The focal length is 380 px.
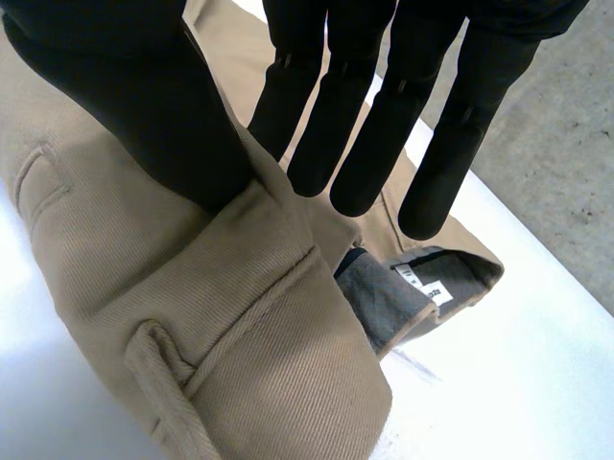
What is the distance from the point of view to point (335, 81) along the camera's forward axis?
0.426ft

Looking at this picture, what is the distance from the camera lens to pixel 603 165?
1.828ft

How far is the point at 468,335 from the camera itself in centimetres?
31.5

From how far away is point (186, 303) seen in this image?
8.7 centimetres

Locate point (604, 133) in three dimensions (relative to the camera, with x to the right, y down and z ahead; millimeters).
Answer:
(443, -137, 550)

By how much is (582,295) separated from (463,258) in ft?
1.17

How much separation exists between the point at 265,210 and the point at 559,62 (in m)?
0.67

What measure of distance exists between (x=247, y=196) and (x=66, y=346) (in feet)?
0.35

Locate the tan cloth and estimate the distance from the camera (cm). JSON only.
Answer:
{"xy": [192, 316], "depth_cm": 8.6}

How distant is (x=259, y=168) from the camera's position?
9.4cm

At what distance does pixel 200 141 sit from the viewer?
7.6cm

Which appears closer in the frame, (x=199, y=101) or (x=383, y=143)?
(x=199, y=101)

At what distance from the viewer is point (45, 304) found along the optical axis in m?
0.15

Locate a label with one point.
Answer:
(437, 291)

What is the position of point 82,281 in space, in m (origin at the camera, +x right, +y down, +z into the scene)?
(-0.053, 0.013, 0.091)

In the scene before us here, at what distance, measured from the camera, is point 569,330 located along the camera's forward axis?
1.401 feet

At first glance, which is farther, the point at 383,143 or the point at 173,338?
the point at 383,143

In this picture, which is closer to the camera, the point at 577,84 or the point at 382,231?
the point at 382,231

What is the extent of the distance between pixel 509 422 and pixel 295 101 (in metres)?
0.28
